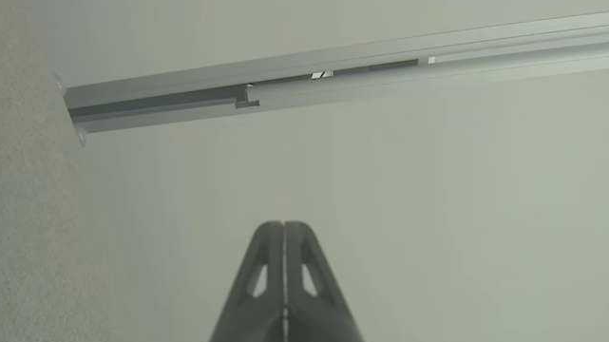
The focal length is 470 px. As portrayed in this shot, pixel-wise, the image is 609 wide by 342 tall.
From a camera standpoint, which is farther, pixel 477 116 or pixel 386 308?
pixel 386 308

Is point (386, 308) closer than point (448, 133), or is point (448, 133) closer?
point (448, 133)

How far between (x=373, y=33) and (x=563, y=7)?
0.838ft

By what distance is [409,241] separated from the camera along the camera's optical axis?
792mm

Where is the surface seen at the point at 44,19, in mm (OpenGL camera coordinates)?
(-330, 193, -592)

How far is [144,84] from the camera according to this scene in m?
0.646

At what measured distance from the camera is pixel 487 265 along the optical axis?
0.819 meters

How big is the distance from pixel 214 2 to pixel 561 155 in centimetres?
56.6

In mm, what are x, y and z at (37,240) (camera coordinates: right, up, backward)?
(-160, -42, -271)

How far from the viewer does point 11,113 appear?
27.0 cm

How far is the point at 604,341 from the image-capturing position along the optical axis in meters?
0.917

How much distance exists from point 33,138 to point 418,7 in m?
0.502

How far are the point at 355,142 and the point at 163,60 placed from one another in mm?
298

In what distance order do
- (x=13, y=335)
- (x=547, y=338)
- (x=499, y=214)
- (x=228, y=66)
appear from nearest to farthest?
(x=13, y=335), (x=228, y=66), (x=499, y=214), (x=547, y=338)

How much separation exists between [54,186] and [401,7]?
487 mm

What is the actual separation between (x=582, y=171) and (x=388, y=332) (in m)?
0.436

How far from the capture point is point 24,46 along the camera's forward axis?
302 mm

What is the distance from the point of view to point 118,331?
1.221ft

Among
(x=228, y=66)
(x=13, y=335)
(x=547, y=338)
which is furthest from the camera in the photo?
(x=547, y=338)

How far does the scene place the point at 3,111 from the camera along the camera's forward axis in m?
0.262

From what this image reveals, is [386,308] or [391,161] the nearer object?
[391,161]

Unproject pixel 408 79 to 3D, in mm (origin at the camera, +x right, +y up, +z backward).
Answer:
(147, 130, -679)

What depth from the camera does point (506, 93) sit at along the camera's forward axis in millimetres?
693
